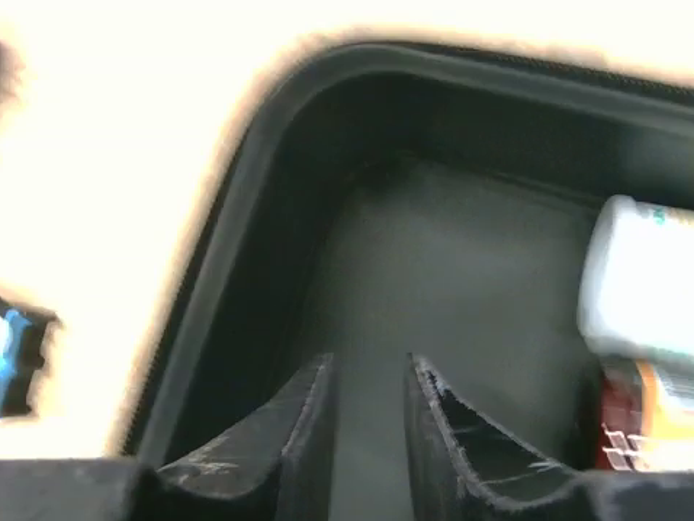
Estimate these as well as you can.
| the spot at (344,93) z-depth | 6.8 in. |
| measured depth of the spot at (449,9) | 9.5 in. |
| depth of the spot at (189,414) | 6.4 in. |
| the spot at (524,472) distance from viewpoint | 2.8 in. |
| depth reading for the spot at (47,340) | 10.0 in. |
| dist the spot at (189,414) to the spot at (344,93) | 4.1 in. |
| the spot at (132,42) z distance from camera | 10.8 in. |
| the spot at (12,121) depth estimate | 11.0 in. |
